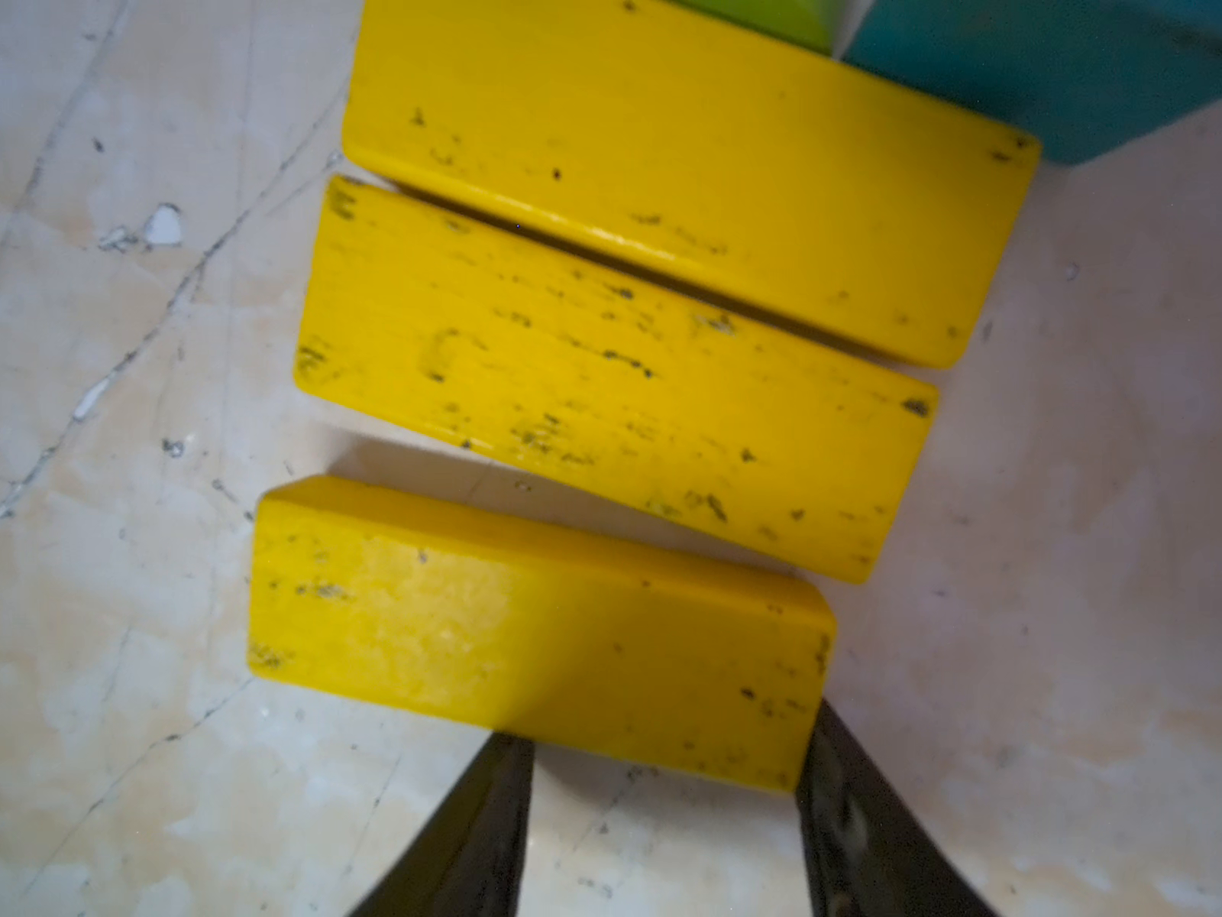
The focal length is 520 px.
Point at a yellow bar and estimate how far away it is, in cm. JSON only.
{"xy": [599, 644], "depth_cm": 8.1}
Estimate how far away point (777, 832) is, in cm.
10.2
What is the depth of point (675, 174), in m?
0.070
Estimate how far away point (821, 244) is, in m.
0.070
